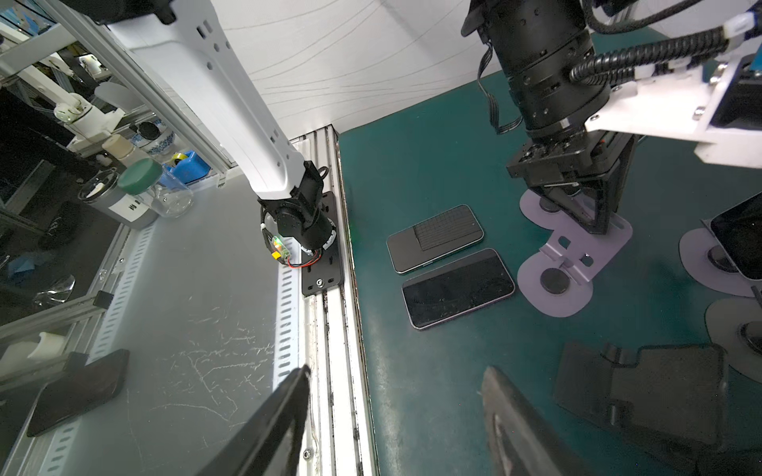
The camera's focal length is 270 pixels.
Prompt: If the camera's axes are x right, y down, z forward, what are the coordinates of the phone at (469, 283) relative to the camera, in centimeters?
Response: (10.6, 7.2, 37.9)

